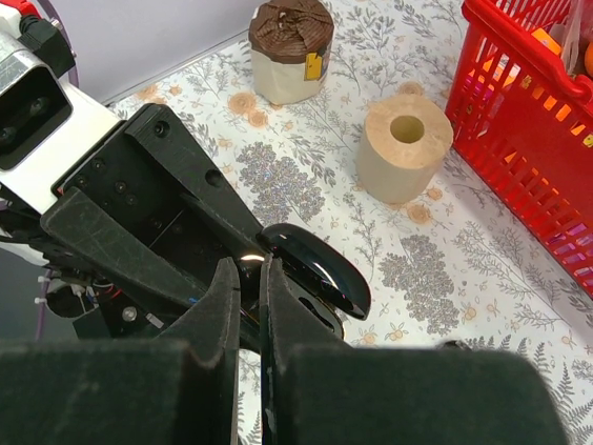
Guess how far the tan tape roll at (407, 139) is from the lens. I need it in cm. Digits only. 52.0
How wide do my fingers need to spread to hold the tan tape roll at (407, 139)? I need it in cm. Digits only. 10.0
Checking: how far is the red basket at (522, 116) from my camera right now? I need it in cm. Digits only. 43.2
